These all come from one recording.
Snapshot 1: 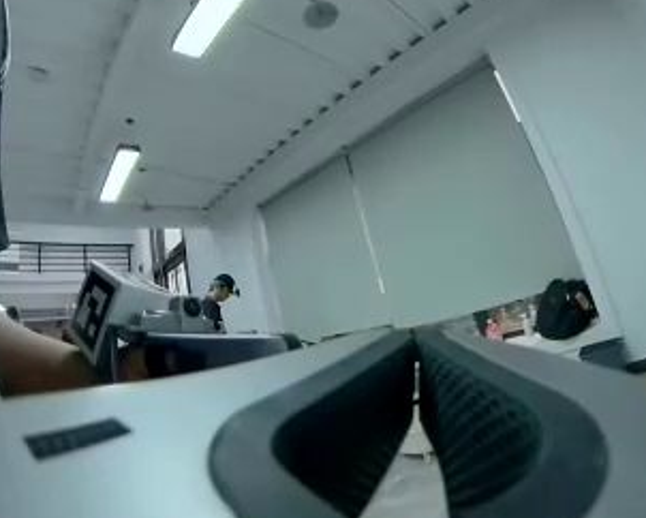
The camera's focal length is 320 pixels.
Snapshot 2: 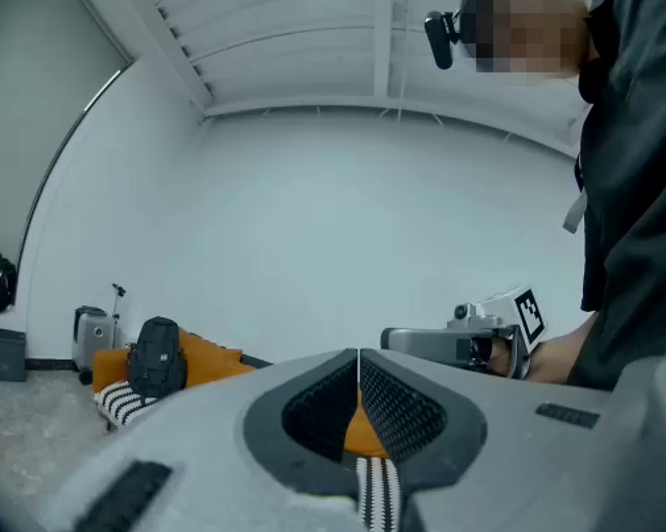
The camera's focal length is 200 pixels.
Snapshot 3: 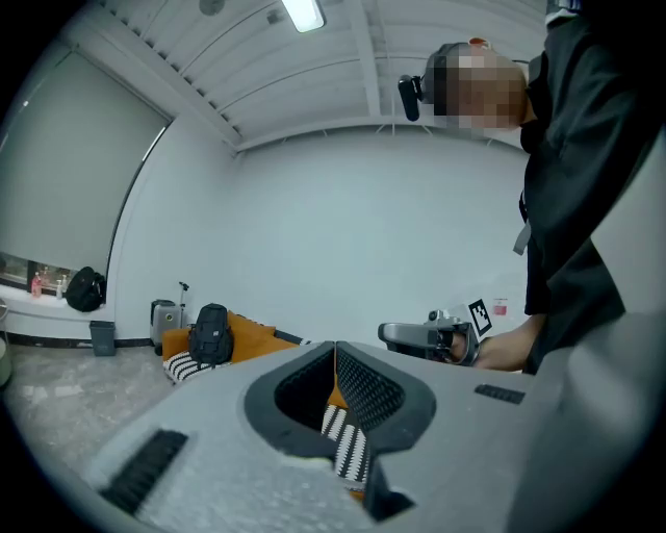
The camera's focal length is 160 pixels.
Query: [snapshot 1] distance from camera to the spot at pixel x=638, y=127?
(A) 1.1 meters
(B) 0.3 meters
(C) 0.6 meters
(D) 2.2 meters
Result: (A) 1.1 meters
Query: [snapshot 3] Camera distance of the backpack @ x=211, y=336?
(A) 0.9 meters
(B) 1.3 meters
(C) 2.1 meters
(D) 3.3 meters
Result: (A) 0.9 meters
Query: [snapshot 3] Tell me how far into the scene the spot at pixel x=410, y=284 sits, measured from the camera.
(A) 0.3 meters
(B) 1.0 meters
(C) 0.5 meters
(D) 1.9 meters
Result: (B) 1.0 meters
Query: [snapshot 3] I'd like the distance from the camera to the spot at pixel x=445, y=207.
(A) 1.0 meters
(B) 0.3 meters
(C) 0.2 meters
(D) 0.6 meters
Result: (A) 1.0 meters
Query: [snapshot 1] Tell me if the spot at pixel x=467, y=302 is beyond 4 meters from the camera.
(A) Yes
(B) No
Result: (B) No
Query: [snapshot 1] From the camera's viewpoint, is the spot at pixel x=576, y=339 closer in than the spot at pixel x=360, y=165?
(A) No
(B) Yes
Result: (B) Yes
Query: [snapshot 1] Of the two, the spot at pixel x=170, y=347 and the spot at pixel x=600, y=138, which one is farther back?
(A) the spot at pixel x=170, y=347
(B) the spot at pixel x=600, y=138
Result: (B) the spot at pixel x=600, y=138
